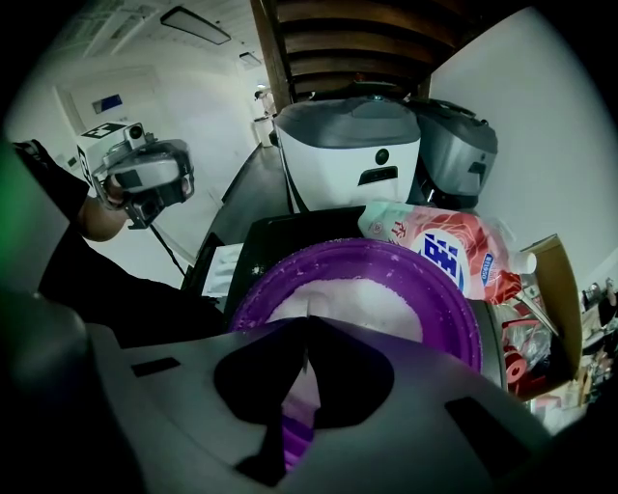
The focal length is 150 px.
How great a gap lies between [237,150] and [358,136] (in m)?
3.304

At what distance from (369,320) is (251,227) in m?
0.349

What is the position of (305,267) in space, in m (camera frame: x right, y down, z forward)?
(-0.001, 0.018, 0.121)

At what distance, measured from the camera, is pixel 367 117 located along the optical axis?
299mm

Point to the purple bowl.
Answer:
(455, 299)

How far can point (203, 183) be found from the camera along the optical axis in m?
1.803

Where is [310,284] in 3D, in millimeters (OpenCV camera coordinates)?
(3, 37, 136)

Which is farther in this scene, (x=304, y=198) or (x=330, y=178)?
(x=304, y=198)

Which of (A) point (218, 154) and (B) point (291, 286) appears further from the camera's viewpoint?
(A) point (218, 154)

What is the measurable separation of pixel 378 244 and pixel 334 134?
376 millimetres

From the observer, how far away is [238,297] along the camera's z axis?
26.9 centimetres

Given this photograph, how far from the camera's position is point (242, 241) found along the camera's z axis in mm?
1559

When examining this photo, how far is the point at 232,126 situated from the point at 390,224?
3671 mm

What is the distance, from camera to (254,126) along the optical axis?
3.260m

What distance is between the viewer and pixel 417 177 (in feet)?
2.252

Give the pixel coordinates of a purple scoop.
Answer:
(293, 439)

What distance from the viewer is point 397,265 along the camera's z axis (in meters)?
0.110

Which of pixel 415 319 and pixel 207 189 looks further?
pixel 207 189

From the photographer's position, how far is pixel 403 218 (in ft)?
0.634
